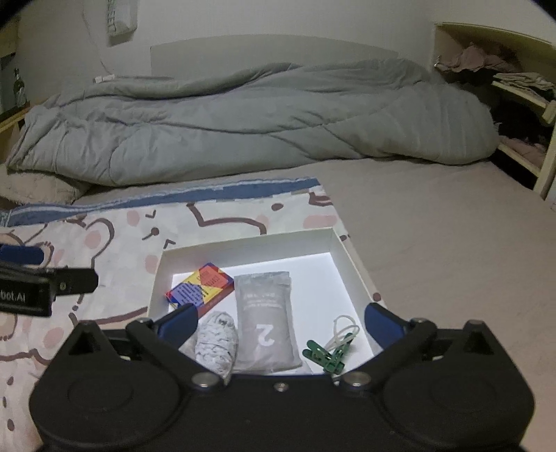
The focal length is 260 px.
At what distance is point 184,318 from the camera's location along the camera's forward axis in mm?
112

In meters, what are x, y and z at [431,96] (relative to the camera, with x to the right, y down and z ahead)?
(0.579, -0.561, 0.772)

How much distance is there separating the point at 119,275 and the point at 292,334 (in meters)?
0.313

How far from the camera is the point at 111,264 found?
0.399m

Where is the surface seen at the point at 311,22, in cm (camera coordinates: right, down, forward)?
(12.8, -98.6, 85.5)

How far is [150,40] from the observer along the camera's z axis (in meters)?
0.777

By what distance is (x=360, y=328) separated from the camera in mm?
321

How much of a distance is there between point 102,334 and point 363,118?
80.3 centimetres

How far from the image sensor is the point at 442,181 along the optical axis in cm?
67.0

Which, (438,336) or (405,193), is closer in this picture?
(438,336)

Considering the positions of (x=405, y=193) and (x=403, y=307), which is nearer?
(x=403, y=307)

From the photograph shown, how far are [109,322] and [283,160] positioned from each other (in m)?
0.574

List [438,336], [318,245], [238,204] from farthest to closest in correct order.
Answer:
[238,204] → [318,245] → [438,336]

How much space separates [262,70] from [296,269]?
33.83 inches

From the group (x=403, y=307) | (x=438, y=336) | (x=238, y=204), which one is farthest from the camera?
(x=238, y=204)

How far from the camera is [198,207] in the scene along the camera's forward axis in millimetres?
501

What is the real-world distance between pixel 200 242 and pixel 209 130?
0.367 m

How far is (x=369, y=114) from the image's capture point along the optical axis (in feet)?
2.307

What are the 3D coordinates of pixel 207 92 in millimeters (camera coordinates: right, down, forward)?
(-283, -551, 821)

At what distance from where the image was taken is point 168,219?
478 millimetres

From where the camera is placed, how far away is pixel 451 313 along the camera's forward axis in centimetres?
34.1

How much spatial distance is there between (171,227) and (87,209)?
318 mm
